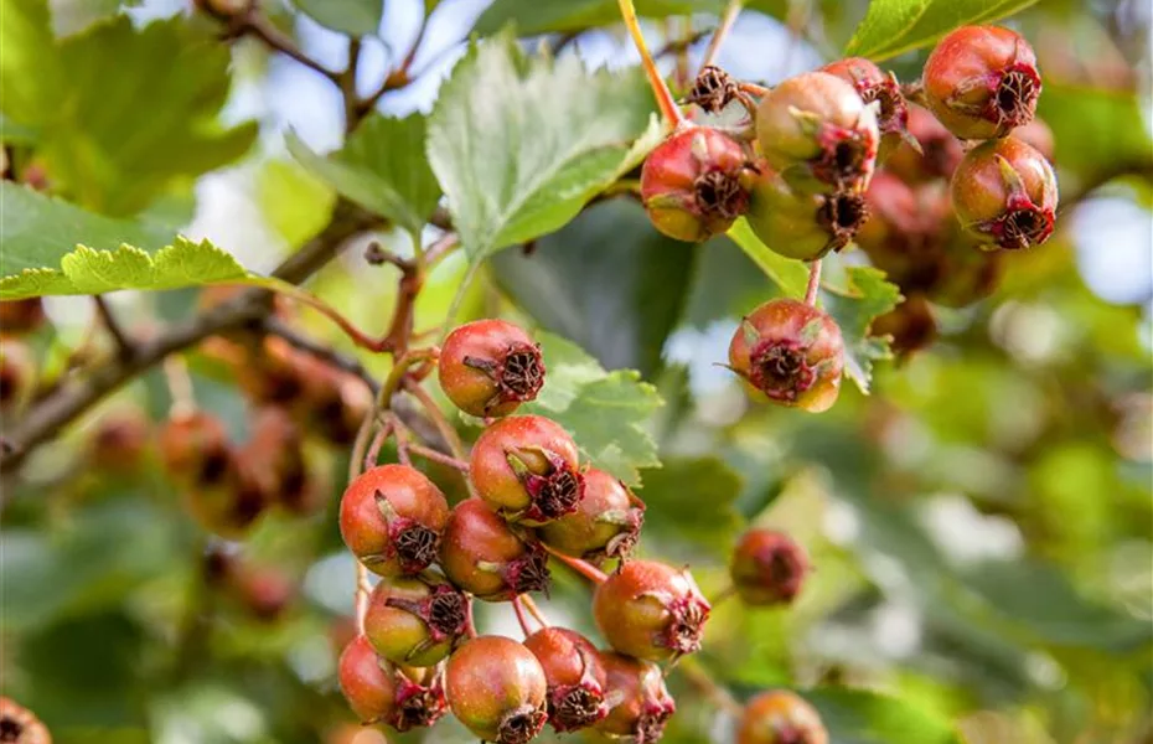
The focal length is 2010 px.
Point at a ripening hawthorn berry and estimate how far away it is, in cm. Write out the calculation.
Position in the image: (818, 133)
Opposite edges: (768, 93), (872, 175)
Span in the image = √((872 - 768)² + (175 - 93)²) = 132 px
True span ≈ 1.3 cm
Distance from the camera = focal length × true span / span in the image = 2010 × 1.3 / 132 = 19.8 cm
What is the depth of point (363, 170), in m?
0.260
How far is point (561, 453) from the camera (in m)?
0.203
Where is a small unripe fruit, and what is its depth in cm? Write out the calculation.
Position in the image: (804, 217)
Opposite edges: (749, 208), (864, 223)
Span in the image = √((864 - 749)² + (223 - 208)²) = 116 px
True span ≈ 1.1 cm
Distance from the camera = focal length × true span / span in the image = 2010 × 1.1 / 116 = 19.1 cm
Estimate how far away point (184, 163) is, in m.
0.295
